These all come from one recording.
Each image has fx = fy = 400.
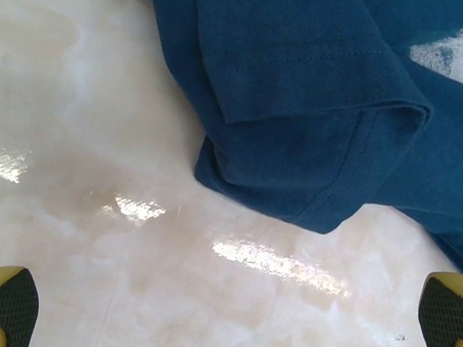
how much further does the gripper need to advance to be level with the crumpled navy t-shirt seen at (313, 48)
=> 0.073 meters
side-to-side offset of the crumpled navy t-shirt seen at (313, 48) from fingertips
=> Right by 0.030 meters
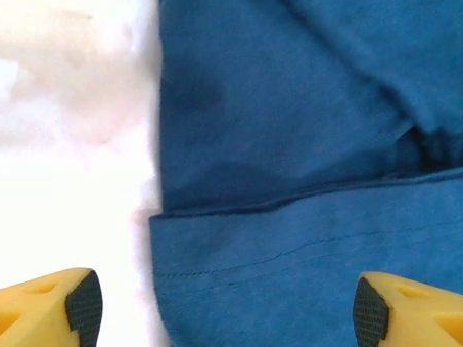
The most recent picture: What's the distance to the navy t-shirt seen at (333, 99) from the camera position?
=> 0.173 meters
